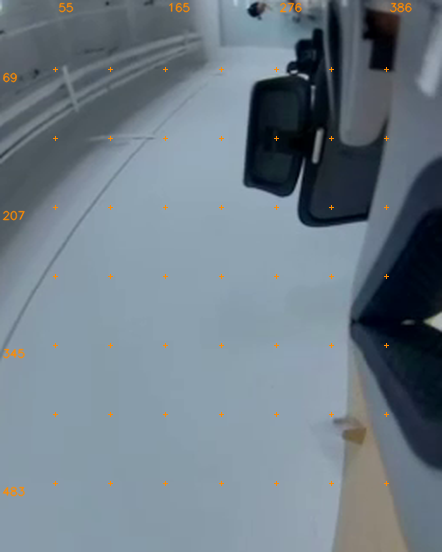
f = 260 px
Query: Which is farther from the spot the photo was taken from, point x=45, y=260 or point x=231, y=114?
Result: point x=231, y=114
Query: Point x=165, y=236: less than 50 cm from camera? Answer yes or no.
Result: no
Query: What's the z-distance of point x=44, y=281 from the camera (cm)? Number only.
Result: 113.8
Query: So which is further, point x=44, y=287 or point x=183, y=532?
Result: point x=44, y=287
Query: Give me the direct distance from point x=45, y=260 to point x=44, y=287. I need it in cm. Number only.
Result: 18.3
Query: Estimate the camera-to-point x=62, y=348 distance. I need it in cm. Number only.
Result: 90.5
